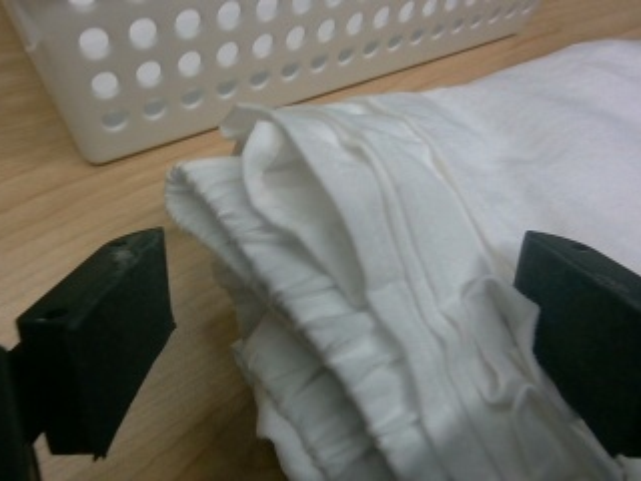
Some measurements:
Please compare the point at (17, 265) and the cloth @ (357, 291) and say which is nearer to the camera. the cloth @ (357, 291)
How far off is the point at (11, 427) from whoever took this picture? roughly 4.7cm
How far is it from the cloth @ (357, 291) over to the point at (51, 359)? roughly 5.0cm
Of the two, the point at (543, 175) and the point at (387, 287), which one is farther back? the point at (543, 175)
